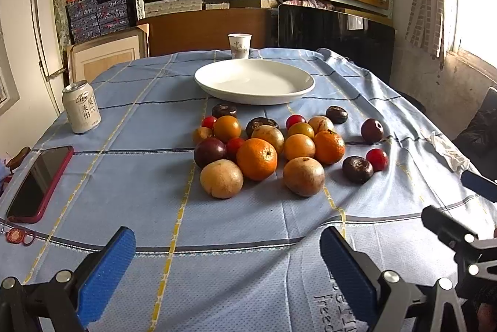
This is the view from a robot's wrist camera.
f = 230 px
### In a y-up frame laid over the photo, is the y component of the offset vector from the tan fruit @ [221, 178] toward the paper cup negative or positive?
positive

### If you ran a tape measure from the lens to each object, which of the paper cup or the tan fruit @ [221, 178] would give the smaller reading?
the tan fruit

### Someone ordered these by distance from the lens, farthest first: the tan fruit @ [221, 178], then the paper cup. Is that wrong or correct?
wrong

